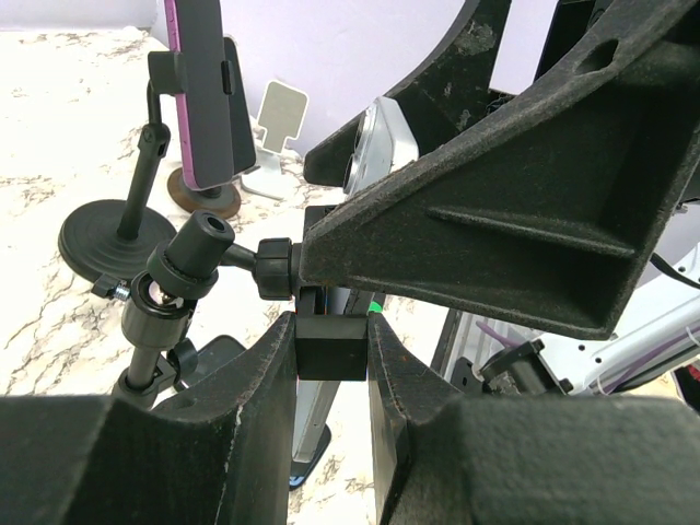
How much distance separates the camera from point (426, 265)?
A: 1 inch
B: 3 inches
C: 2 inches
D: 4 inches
D
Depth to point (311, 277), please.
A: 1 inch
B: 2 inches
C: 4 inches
C
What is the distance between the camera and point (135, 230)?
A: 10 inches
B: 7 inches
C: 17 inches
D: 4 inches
C
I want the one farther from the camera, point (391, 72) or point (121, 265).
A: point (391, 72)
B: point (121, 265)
A
